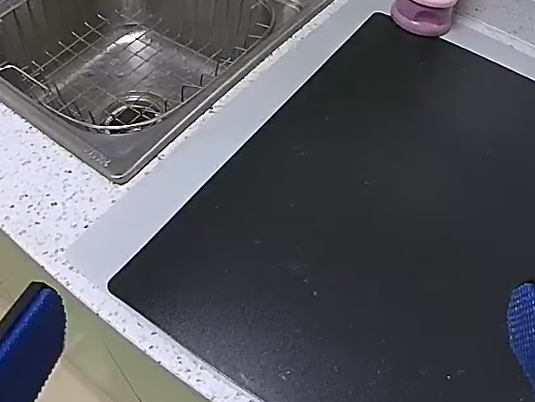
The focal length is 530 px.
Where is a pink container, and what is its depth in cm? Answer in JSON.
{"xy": [420, 19], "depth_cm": 59.5}
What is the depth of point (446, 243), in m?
0.408
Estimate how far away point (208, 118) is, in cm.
49.0
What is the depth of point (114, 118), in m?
0.681
